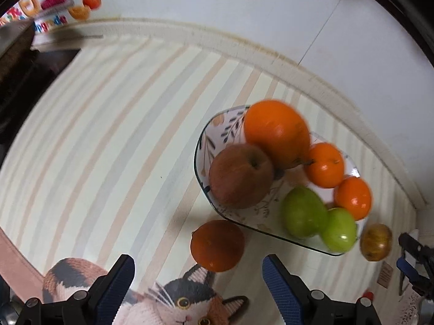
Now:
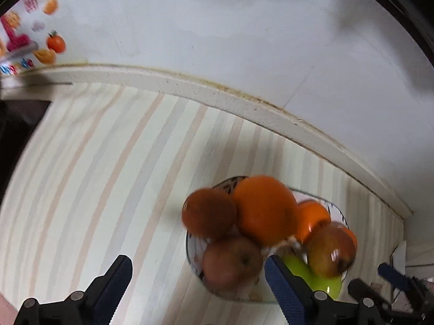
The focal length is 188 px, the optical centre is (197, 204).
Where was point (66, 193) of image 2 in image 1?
[84, 115]
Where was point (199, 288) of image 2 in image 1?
[203, 212]
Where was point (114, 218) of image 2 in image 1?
[126, 135]
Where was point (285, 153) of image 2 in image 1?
[300, 105]
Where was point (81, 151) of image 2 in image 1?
[105, 83]
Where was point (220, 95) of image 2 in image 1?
[240, 47]
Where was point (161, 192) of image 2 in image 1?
[177, 116]
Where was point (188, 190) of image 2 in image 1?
[203, 117]
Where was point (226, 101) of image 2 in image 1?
[246, 53]
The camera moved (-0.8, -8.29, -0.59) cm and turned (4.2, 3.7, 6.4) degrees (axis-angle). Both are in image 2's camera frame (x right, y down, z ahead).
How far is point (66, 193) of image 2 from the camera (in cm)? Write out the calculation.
In image 1: (84, 115)
Lens distortion: too large to triangulate
Estimated depth: about 23.1 cm
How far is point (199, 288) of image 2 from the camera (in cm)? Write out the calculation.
In image 1: (203, 212)
Lens distortion: too large to triangulate
Estimated depth: about 22.6 cm
